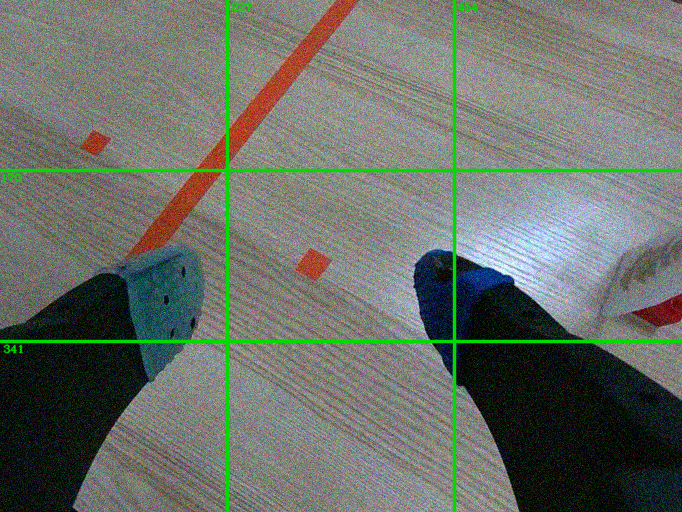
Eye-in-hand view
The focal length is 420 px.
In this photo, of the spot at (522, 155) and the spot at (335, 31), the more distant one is the spot at (335, 31).
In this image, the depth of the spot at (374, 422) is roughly 27.3 cm.
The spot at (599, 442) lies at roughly 6.7 cm from the camera.
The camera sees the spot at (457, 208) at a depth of 32.8 cm.
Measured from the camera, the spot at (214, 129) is 35.7 cm away.
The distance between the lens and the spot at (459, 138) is 35.1 cm.
